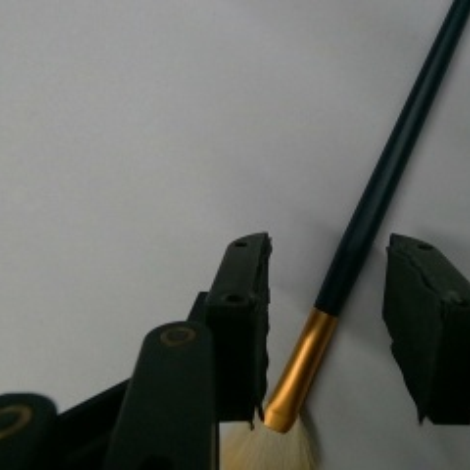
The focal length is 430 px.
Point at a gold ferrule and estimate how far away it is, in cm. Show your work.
Location: (284, 406)
Edge pixels: (274, 430), (325, 313)
Size in pixels = sqrt((325 - 274)^2 + (430 - 313)^2) = 128 px
Actual size: about 3.5 cm
Distance from the camera = focal length * actual size / size in pixels = 430 * 3.5 / 128 = 11.8 cm
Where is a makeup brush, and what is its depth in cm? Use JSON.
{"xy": [269, 447], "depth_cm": 11.7}
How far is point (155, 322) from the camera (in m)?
0.133
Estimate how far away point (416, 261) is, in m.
0.082
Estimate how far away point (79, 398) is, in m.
0.139
